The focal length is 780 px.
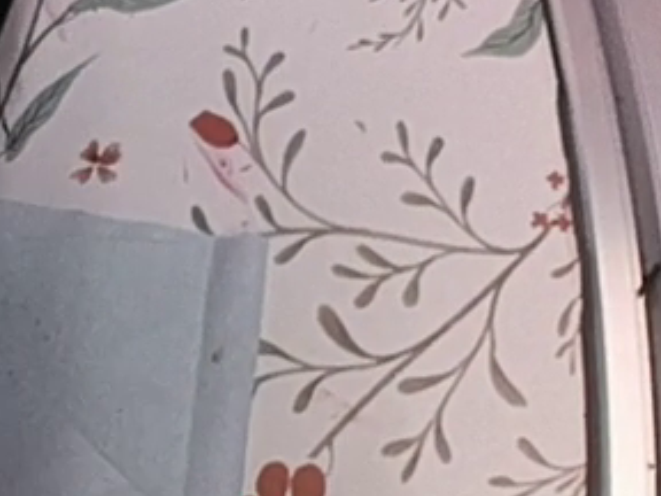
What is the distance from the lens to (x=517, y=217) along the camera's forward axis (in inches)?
6.35

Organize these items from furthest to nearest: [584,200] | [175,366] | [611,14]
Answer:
[611,14] → [584,200] → [175,366]

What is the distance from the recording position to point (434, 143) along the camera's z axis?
166 mm

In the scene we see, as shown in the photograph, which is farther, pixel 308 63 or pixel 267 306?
pixel 308 63

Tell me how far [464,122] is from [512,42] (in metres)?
0.027

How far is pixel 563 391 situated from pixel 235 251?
0.231 feet

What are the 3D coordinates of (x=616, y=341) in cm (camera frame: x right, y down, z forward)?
(5.9, 1.9, 15.3)

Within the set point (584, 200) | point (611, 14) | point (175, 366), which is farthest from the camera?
point (611, 14)

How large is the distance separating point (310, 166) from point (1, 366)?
0.244ft

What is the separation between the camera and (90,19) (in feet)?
0.565

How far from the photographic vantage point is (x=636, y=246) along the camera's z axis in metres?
0.161

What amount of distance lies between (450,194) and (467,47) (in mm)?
39

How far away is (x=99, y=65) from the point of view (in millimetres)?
167

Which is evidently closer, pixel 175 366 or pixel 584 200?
pixel 175 366

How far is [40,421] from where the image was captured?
0.136 m

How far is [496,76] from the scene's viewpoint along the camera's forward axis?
175mm

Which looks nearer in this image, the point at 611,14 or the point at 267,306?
the point at 267,306

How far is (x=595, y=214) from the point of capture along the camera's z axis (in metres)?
0.163

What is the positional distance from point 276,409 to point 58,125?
7.7 cm

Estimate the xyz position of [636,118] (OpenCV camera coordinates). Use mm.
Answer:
(72, -30, 173)

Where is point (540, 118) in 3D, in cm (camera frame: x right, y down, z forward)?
(4.8, -2.9, 17.1)

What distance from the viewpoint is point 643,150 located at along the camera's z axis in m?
0.170
